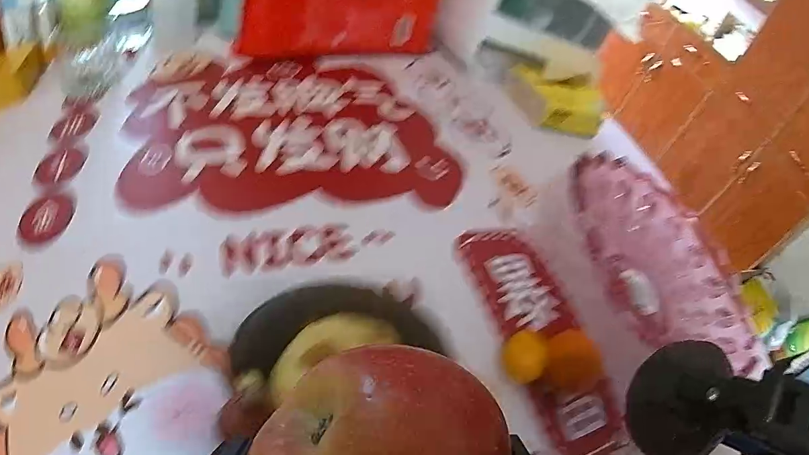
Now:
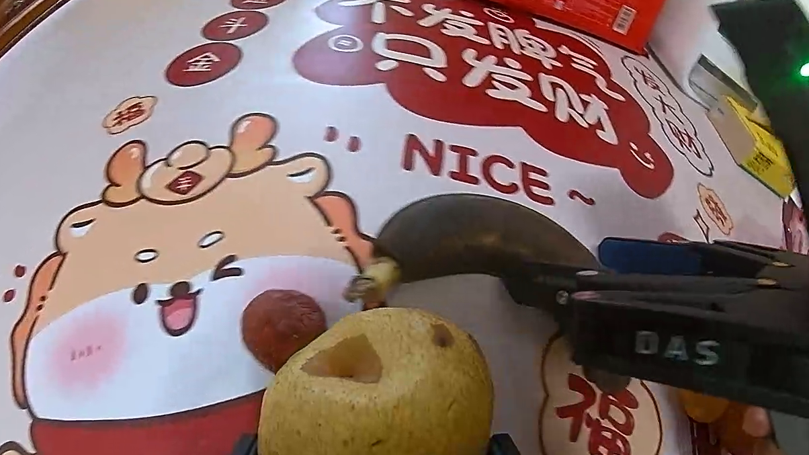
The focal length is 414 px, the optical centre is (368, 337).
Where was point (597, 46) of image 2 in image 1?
[381, 65]
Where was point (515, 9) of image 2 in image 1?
[298, 57]
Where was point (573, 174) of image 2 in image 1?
[369, 216]
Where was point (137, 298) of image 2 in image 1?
[75, 446]
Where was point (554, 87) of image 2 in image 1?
[340, 134]
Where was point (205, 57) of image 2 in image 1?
[46, 209]
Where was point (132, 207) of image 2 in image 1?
[40, 374]
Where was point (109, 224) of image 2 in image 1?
[28, 393]
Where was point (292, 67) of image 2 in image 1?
[117, 202]
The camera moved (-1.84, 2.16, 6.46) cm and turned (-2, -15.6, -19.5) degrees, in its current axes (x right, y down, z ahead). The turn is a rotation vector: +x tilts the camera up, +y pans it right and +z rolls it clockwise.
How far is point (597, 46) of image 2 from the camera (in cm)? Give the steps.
In image 1: (381, 65)
Lens distortion: too large to triangulate
Depth by eye ≈ 34.8 cm
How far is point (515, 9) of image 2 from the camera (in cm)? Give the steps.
In image 1: (298, 57)
Lens distortion: too large to triangulate
Depth by eye ≈ 33.6 cm
